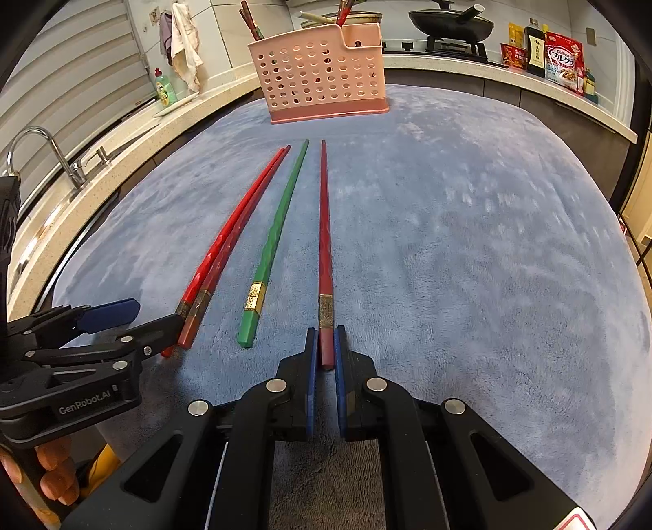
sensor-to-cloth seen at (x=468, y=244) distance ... 14.5cm
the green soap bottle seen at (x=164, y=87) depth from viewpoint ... 67.8cm
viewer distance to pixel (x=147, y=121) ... 74.2cm
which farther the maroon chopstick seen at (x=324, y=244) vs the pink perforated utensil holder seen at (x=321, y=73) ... the pink perforated utensil holder
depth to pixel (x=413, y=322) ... 12.3cm
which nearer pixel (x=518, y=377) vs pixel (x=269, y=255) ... pixel (x=518, y=377)
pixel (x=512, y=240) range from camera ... 13.9cm
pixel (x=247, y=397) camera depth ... 7.0cm
